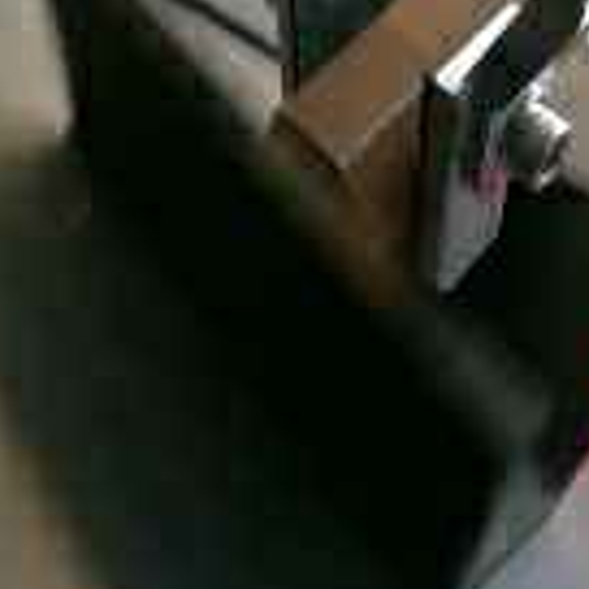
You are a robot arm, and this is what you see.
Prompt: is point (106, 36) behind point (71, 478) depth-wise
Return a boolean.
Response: True

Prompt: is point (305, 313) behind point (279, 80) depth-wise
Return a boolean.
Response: False

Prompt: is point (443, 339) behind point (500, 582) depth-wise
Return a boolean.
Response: False

